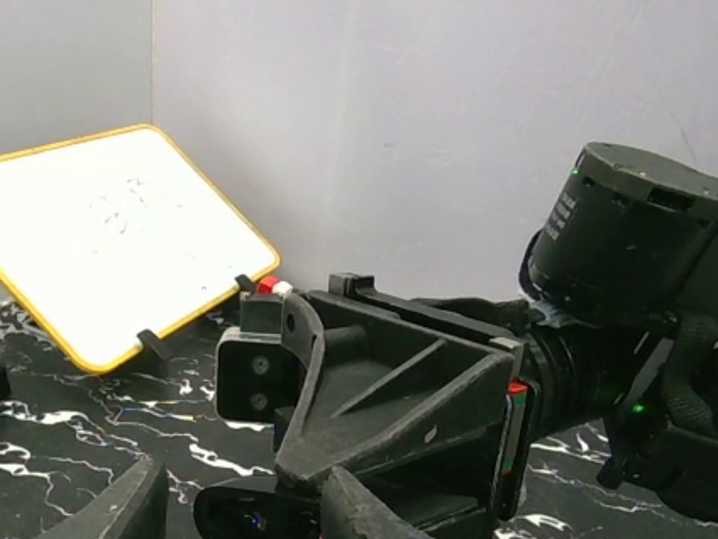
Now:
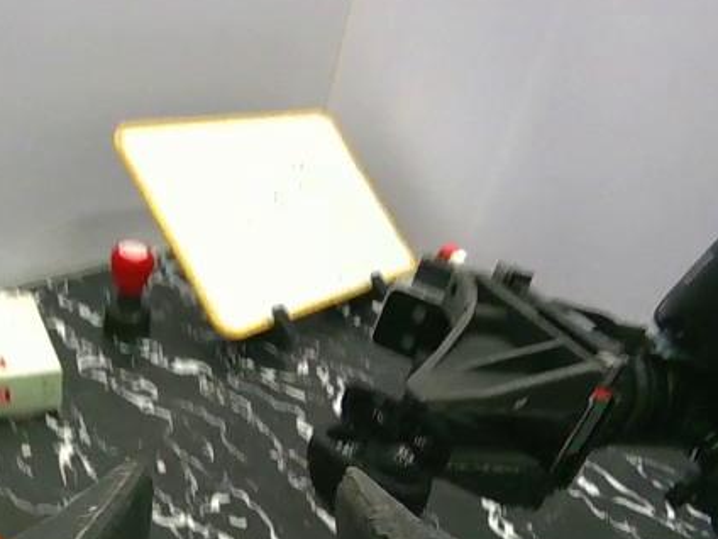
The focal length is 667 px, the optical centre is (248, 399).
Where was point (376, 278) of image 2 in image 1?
[242, 280]
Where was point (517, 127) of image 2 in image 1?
[344, 103]
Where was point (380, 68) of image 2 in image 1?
[196, 71]
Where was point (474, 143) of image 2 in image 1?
[307, 126]
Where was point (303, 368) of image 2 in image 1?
[186, 390]
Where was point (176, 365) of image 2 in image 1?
[47, 419]
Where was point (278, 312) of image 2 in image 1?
[145, 336]
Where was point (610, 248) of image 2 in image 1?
[460, 202]
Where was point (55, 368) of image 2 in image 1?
out of view
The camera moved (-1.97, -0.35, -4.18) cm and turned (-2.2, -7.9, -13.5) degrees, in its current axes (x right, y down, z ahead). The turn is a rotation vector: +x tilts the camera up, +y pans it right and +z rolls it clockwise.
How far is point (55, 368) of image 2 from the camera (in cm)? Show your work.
Same point in image 1: out of view, so can't triangulate
Depth ≈ 45.7 cm
